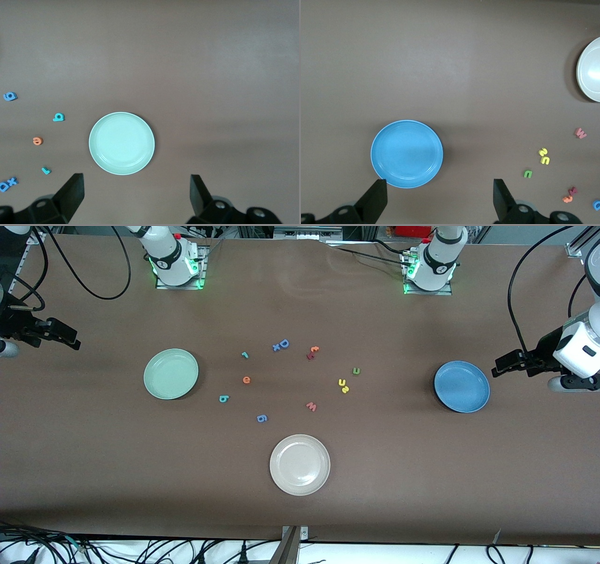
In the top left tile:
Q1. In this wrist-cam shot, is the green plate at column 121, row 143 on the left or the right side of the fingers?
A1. Confirmed: left.

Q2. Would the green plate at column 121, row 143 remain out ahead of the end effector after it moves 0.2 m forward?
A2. Yep.

